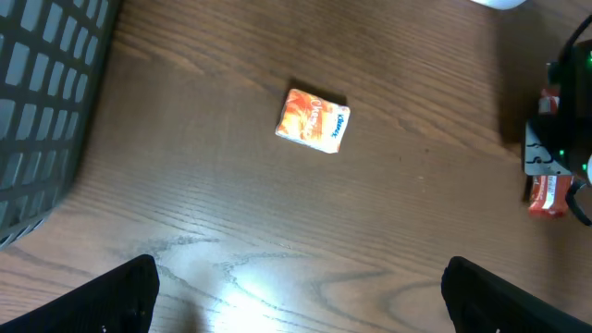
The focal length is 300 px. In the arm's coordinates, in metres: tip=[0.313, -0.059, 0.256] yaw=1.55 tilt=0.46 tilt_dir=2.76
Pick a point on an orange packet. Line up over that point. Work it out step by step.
Orange packet: at (313, 123)
Spot straight below the gripper: (258, 188)
Error right in the picture: about 0.057 m
Error up in the picture: about 0.075 m
Picture right, in the arm's axes = (cos(yaw), sin(yaw)) = (cos(1.55), sin(1.55)) = (0.021, 1.000)
Picture up, in the arm's axes = (-sin(yaw), cos(yaw)) = (-1.000, 0.021)
Move = error right * picture right + error up * picture up = 0.057 * (0.021, 1.000) + 0.075 * (-1.000, 0.021) = (-0.074, 0.059) m
Goal = tip + move = (0.313, -0.059) + (-0.074, 0.059) = (0.239, 0.000) m
Length of the move = sqrt((-0.074)^2 + 0.059^2) = 0.095 m
Lined up to begin with (within 0.02 m)? 0.095 >= 0.02, so no
